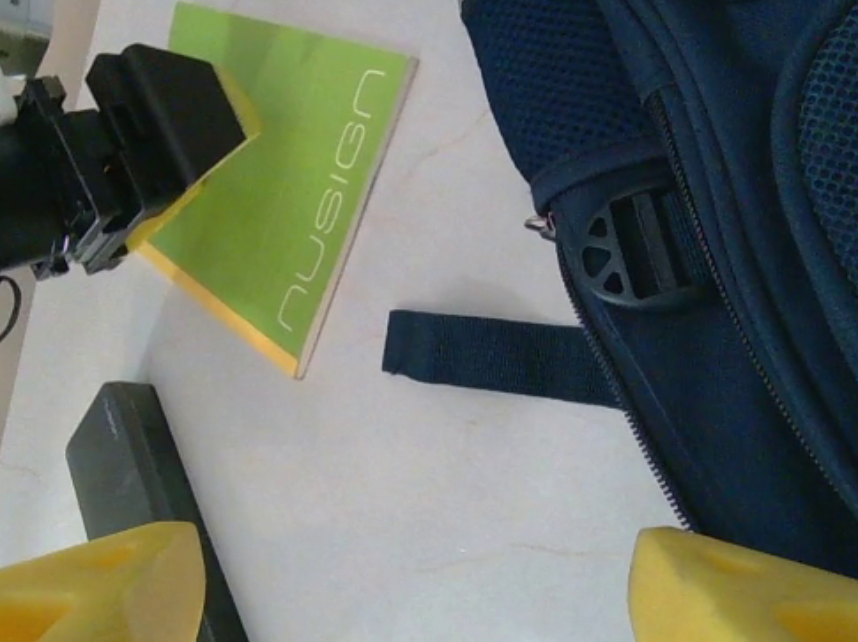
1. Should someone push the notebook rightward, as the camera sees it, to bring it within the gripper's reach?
yes
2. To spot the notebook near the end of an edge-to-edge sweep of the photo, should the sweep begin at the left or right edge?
right
